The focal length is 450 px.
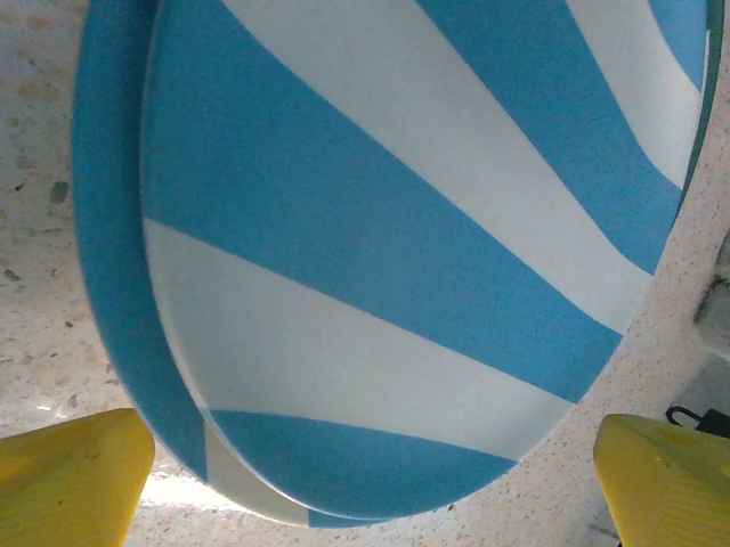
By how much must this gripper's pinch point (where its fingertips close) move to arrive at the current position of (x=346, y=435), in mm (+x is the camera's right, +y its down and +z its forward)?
(-6, 7, 20)

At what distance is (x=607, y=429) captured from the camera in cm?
8.9

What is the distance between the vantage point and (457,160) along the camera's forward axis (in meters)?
0.115

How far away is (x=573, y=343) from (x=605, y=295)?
2.5cm

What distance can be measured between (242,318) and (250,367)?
0.036 ft

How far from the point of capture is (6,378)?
109 millimetres

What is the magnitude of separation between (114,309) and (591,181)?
14.7 centimetres

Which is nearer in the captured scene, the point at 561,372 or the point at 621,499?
the point at 621,499

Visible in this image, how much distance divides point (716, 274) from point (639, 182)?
205mm

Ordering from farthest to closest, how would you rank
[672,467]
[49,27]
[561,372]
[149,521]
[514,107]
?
[561,372], [149,521], [514,107], [49,27], [672,467]

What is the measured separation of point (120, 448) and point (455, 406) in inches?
3.66

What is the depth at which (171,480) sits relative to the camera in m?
0.143

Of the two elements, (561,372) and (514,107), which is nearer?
(514,107)

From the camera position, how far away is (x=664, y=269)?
0.270 metres

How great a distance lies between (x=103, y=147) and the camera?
0.216 feet

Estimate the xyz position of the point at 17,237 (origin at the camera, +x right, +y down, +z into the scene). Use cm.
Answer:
(-7.9, -0.8, 10.0)

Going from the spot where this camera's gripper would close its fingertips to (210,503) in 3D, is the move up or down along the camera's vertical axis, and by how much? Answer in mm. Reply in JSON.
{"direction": "down", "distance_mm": 46}

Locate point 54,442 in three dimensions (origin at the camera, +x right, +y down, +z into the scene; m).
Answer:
(-0.053, 0.029, 0.074)

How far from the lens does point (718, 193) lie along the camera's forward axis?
27.3 centimetres

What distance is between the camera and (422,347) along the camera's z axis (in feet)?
0.407

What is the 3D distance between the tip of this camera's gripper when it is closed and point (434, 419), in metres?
0.046

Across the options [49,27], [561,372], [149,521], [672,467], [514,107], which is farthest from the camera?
[561,372]

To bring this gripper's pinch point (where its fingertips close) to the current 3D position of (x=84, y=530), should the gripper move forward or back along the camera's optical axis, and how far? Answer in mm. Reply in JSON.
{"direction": "back", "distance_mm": 19}

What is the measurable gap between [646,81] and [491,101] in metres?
0.075

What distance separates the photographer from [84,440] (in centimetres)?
7.5

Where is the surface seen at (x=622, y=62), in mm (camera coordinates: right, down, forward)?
(83, -68, 141)

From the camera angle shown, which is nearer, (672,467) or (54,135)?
(672,467)
